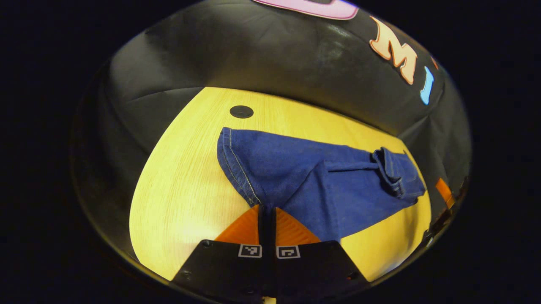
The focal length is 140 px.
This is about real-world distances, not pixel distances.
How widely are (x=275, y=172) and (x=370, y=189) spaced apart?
8.56 inches

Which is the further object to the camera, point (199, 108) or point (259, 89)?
point (259, 89)

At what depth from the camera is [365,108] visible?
39.6cm

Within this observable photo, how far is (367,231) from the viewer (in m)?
0.169

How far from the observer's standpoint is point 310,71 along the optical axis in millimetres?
284

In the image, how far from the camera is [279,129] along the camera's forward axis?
0.290 m

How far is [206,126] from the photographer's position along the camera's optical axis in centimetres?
24.3

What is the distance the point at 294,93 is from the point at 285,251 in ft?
1.345

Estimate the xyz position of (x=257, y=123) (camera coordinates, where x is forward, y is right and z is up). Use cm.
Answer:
(28.4, -2.8, 7.7)

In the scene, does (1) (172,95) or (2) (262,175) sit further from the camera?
(1) (172,95)

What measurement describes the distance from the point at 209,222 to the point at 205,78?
387mm

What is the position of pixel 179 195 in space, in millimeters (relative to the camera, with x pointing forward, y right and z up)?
(148, -125, -63)

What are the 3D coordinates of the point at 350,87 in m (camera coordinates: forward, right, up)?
(0.322, 0.253, 0.243)

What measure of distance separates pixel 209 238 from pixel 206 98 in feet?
1.157

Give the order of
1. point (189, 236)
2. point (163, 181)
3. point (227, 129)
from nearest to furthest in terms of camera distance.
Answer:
point (189, 236)
point (163, 181)
point (227, 129)

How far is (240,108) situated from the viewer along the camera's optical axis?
11.95 inches

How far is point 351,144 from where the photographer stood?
13.33 inches

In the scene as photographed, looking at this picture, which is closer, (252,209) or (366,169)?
(252,209)

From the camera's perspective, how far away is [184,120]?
238mm

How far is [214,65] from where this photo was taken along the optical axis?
25.6 centimetres

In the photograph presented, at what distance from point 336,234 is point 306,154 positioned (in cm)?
15.9

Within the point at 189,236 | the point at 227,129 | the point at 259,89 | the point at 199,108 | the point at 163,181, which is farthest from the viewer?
the point at 259,89

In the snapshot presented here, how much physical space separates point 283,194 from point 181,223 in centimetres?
14.7
